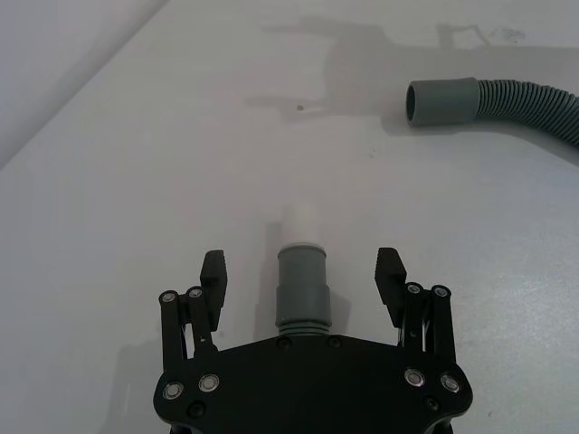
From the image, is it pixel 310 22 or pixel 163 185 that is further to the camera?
pixel 310 22

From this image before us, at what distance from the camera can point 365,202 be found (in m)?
0.210

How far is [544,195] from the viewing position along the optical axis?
23.1 cm

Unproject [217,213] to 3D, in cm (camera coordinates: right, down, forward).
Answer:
(-4.2, -0.3, 21.0)

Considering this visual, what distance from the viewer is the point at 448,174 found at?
23.2 centimetres

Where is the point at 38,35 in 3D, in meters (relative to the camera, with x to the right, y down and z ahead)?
(-0.190, -0.139, 0.267)

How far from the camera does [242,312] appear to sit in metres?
0.180

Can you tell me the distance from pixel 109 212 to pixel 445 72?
27.6 cm

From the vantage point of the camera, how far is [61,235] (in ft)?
0.678

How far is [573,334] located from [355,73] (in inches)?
8.59

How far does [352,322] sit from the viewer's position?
172 millimetres

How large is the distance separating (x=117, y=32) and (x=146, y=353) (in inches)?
10.61

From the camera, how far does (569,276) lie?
19.9cm

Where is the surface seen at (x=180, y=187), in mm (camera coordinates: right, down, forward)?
(-67, -19, 220)

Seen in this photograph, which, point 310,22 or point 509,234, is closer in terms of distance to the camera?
point 509,234

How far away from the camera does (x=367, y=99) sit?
0.857 feet

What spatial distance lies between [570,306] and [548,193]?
0.081 metres

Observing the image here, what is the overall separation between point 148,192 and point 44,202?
65mm

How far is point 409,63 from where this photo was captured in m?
0.291

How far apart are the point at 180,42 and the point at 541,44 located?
0.324m

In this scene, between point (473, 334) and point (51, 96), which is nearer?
point (473, 334)
